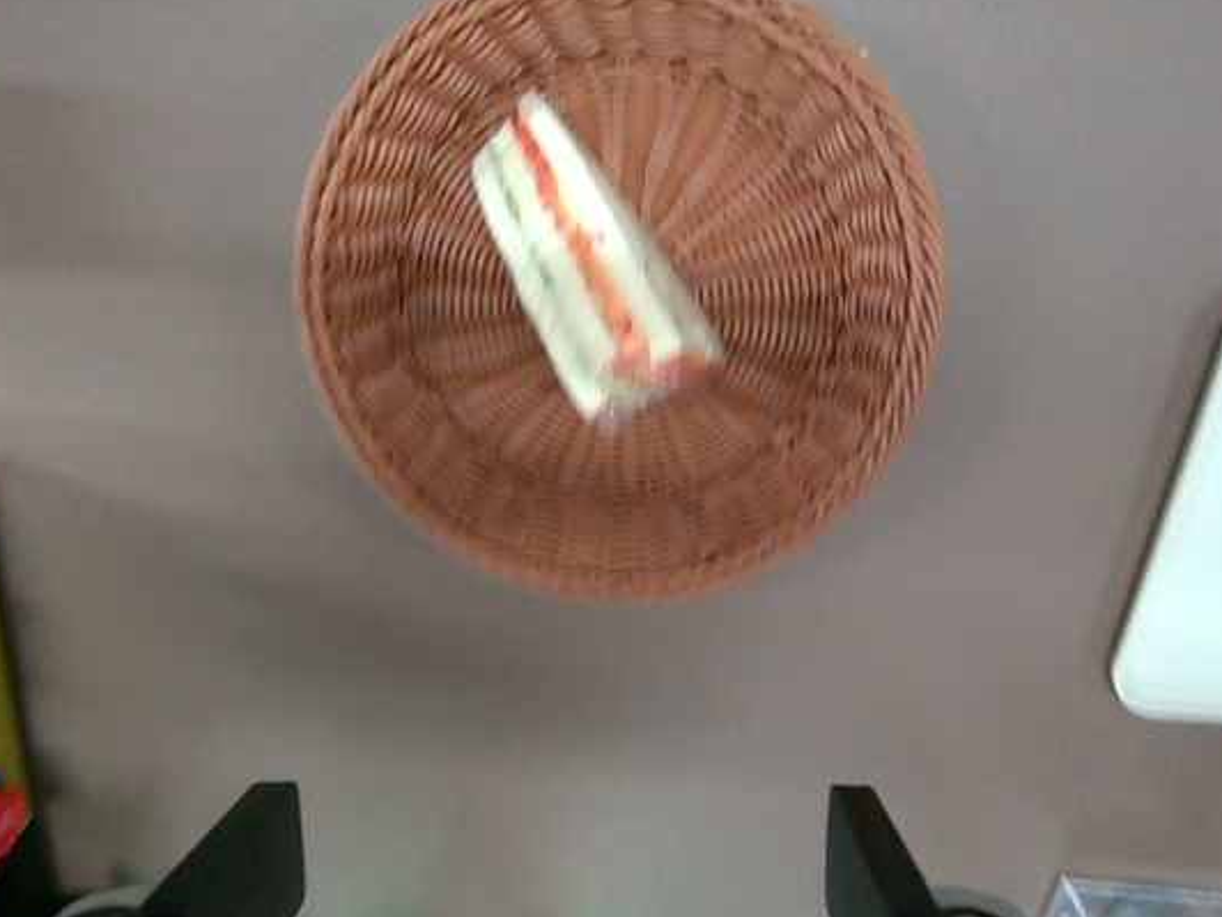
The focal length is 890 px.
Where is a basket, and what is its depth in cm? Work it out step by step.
Location: (782, 293)
Edges: (297, 273), (940, 273)
Apparent size = 940 - 297 = 643 px
Actual size: about 28.7 cm
Distance from the camera = focal length * actual size / apparent size = 890 * 28.7 / 643 = 39.7 cm
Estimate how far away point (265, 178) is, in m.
0.435
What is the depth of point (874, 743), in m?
0.569
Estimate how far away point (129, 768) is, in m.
0.586
